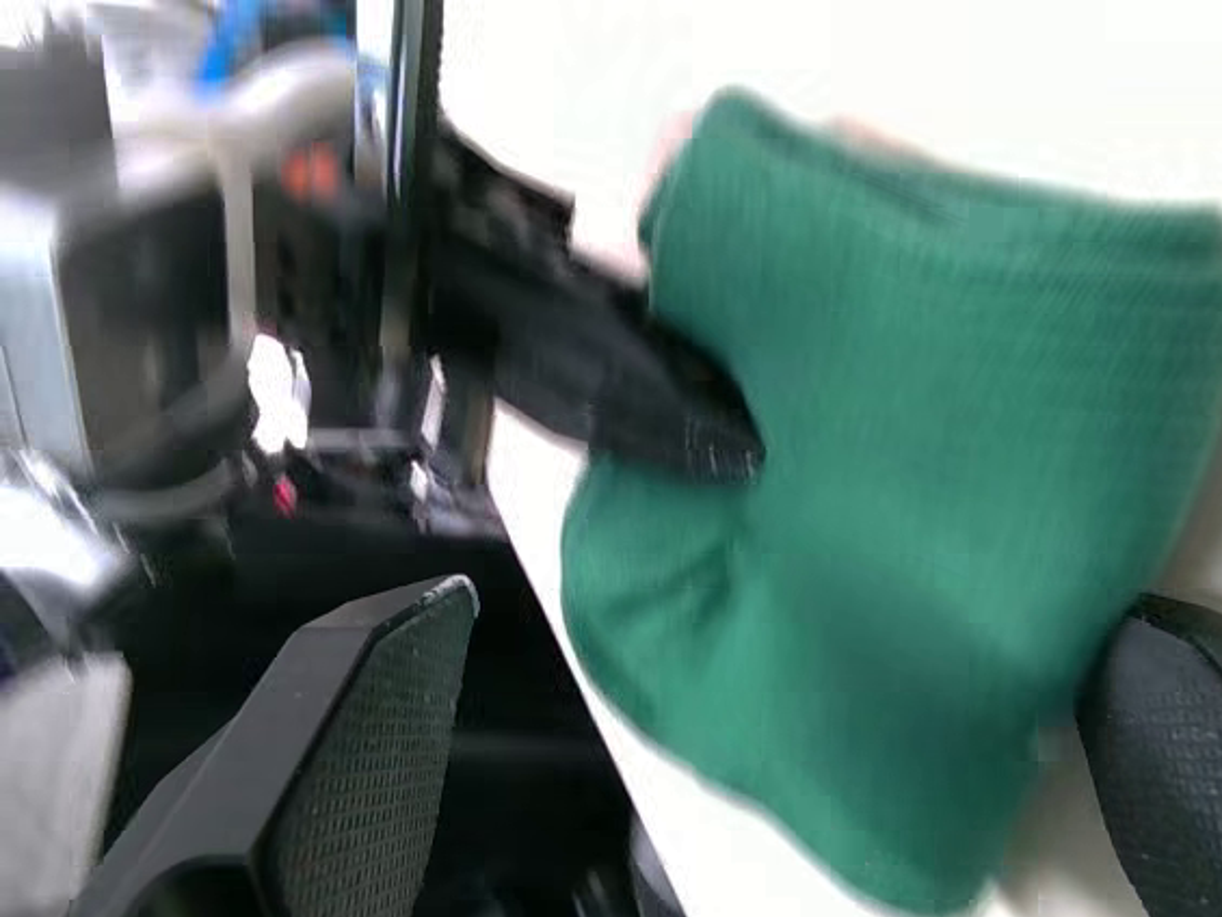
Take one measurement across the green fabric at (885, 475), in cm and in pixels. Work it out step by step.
Real size ~ 8.5 cm
Endpoints: (783, 824), (973, 176)
Apparent size = sqrt((973 - 783)**2 + (824 - 176)**2) = 675 px
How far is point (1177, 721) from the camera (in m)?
0.075
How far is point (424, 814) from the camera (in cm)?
8.4
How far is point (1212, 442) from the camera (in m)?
0.078
